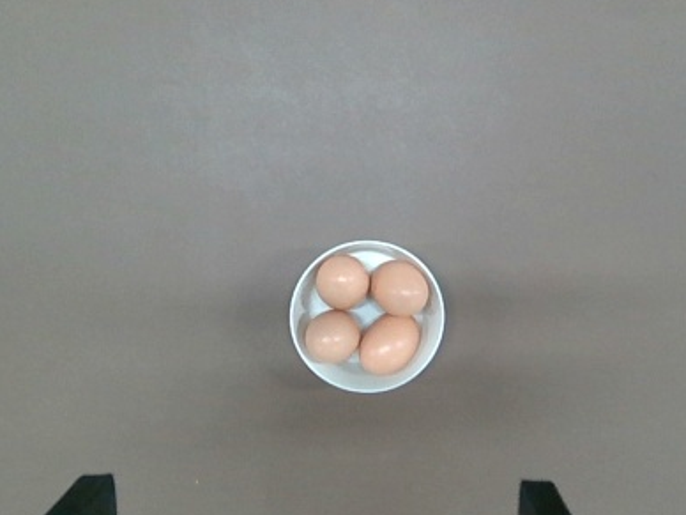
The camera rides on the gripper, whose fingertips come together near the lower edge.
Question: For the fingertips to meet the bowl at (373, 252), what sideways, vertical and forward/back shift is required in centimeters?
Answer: right by 1.9 cm, up by 0.9 cm, forward by 39.2 cm

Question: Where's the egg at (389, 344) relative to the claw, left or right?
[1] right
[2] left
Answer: 1

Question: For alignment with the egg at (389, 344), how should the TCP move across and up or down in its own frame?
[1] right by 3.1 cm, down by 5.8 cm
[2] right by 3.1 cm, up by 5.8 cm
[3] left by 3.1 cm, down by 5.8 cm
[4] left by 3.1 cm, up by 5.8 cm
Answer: 1

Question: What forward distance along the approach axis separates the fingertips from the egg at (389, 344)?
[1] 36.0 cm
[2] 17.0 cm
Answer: 1

